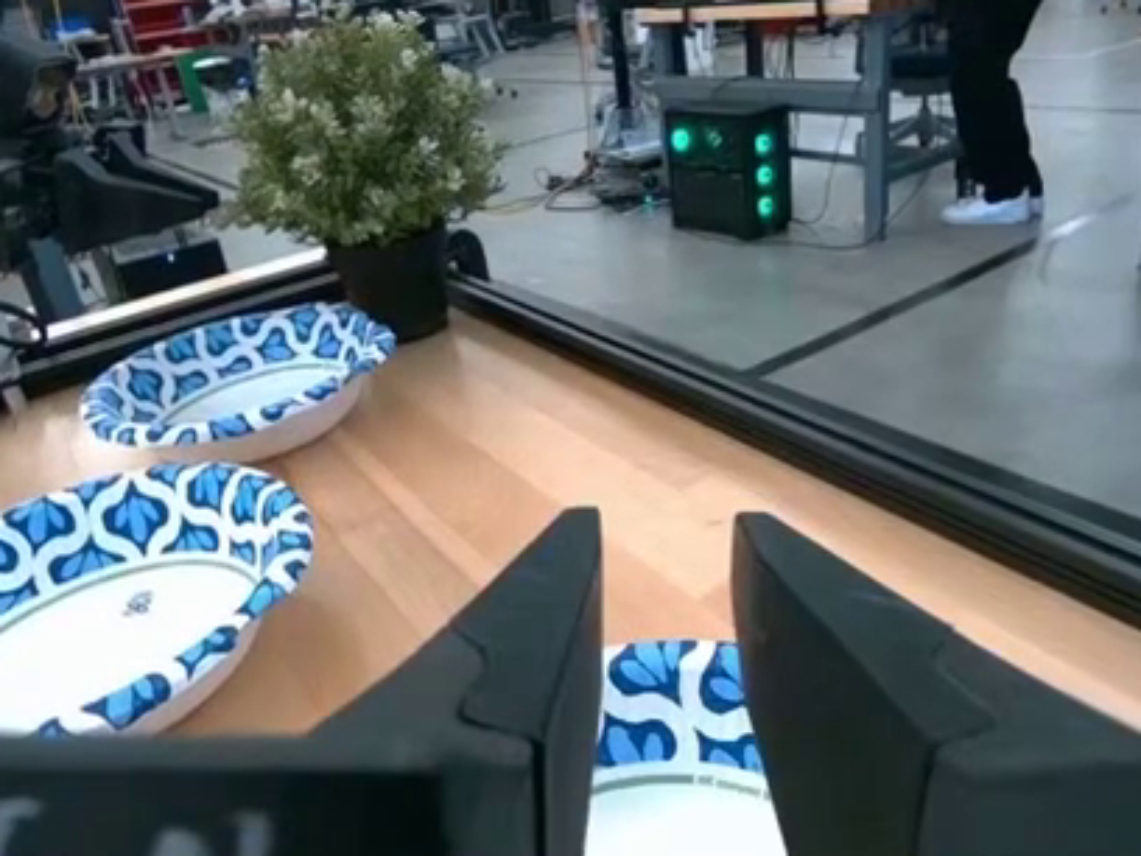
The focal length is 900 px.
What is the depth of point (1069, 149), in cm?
397.4
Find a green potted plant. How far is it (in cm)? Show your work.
Position in the image: (373, 152)
Edge pixels: (262, 74), (458, 214)
Size in the image = √((458 − 262)² + (214 − 74)²) = 241 px
Real size ≈ 15.4 cm
Depth = focal length × real size ÷ size in the image = 900 × 15.4 ÷ 241 = 57.5 cm
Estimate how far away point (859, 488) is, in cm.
40.7
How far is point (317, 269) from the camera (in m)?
0.806
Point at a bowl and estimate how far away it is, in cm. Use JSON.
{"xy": [62, 625], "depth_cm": 37.3}
